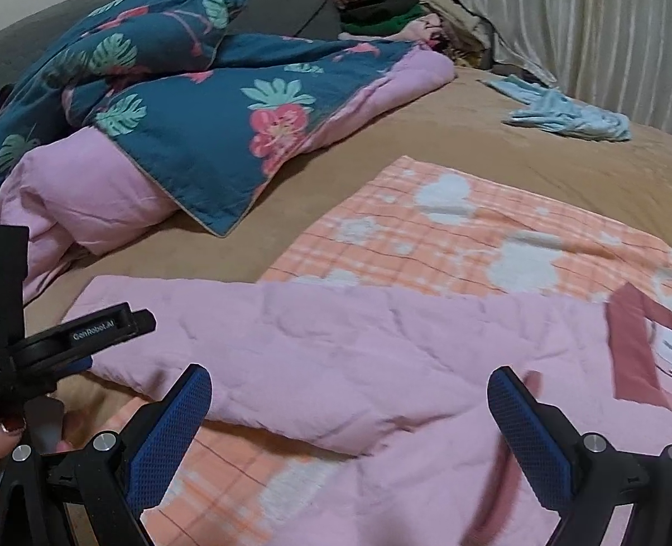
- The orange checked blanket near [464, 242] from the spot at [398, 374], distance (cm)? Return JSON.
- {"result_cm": 24.3}
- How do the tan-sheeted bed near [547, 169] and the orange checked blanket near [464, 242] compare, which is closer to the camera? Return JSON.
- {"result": "orange checked blanket"}
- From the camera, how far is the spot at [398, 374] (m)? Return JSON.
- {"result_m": 0.261}
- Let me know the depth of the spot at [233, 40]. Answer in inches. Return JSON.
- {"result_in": 26.6}
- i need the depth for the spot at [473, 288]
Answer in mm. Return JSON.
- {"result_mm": 381}
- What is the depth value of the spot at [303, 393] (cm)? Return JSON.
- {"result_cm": 24.4}
